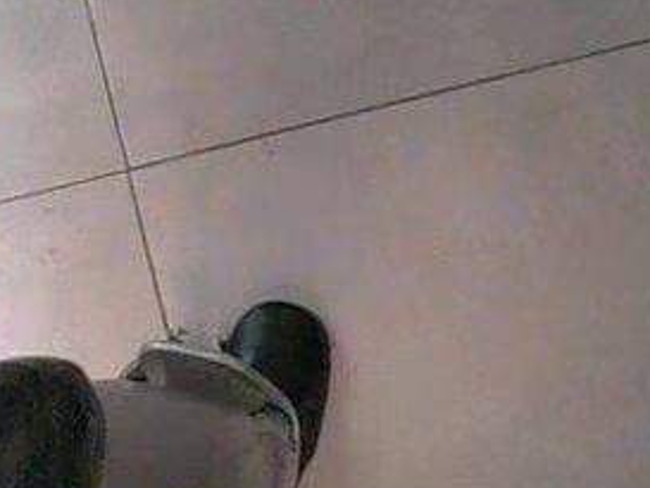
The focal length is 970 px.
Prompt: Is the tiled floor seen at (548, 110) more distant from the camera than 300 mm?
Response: yes

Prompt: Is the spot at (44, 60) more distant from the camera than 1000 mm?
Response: no

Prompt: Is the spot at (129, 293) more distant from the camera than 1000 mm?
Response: no

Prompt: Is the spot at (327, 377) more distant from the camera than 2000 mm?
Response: no

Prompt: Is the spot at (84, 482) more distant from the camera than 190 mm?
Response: no

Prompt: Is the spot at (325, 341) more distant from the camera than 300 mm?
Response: yes

